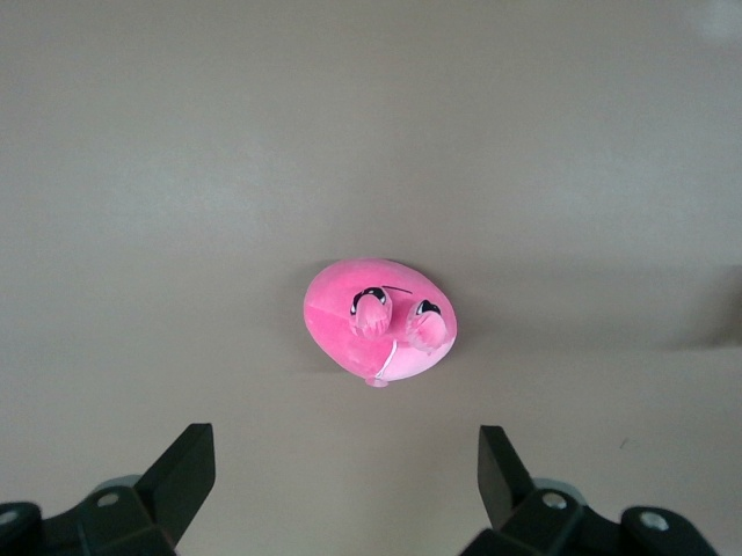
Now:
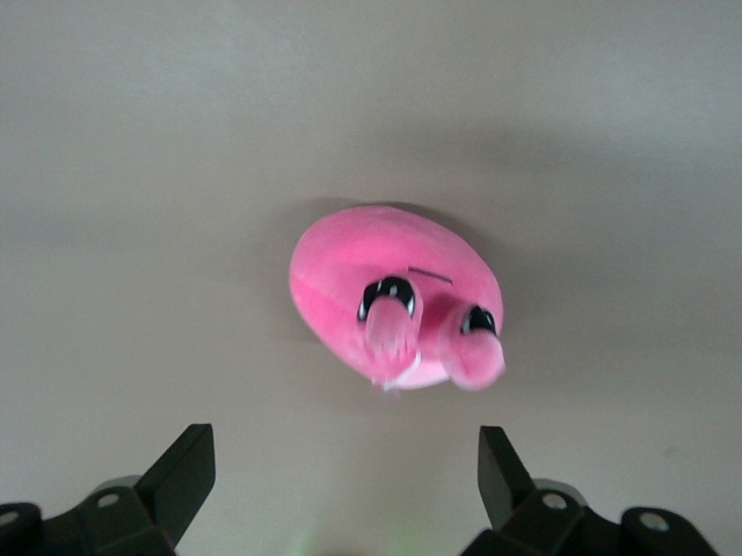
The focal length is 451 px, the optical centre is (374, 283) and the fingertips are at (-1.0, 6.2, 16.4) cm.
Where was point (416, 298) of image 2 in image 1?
[387, 298]
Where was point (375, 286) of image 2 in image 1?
[360, 293]
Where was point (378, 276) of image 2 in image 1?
[362, 289]
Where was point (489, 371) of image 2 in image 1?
[438, 334]
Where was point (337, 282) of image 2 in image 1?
[336, 300]
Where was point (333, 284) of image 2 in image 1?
[333, 303]
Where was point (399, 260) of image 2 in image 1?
[375, 281]
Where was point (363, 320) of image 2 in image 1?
[354, 313]
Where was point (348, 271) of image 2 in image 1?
[343, 292]
